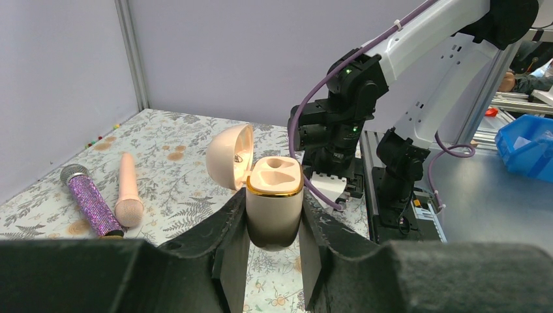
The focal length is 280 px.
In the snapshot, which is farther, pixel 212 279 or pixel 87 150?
pixel 87 150

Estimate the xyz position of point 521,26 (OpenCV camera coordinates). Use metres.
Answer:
(0.345, -0.189, 0.394)

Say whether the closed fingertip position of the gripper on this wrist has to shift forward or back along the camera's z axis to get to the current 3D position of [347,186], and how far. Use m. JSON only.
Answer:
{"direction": "forward", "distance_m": 0.346}

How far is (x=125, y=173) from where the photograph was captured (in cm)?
58.8

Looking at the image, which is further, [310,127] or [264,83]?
[264,83]

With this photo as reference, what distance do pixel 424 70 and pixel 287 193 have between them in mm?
813

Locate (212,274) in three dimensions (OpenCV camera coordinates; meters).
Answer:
(-0.015, 0.026, 0.063)

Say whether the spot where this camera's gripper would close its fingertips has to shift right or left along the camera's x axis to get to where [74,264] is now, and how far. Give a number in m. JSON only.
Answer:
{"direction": "left", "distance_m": 0.021}

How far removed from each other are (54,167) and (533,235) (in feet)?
3.452

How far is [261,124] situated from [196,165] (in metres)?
0.283

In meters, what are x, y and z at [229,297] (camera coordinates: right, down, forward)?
(-0.014, 0.041, 0.083)

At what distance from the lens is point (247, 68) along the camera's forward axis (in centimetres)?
84.0

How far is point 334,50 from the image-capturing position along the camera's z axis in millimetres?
772

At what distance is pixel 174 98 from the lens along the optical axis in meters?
0.937

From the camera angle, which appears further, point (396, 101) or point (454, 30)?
point (396, 101)

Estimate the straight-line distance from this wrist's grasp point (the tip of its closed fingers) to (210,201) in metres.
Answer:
0.458

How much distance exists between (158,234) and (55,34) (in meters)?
0.512

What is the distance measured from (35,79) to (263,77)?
1.775ft

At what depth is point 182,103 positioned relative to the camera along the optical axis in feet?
3.082

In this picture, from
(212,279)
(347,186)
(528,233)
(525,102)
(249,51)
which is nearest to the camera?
(212,279)

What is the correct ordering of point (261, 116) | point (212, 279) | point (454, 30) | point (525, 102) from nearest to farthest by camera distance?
1. point (212, 279)
2. point (454, 30)
3. point (261, 116)
4. point (525, 102)

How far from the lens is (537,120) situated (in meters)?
0.758

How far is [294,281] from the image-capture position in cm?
43.7

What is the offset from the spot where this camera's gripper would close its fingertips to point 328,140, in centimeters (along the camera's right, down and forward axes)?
(8.3, -4.9, 29.6)

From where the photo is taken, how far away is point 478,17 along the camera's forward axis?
392 mm

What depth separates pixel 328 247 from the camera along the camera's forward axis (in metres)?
0.072

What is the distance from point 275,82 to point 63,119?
0.557 metres
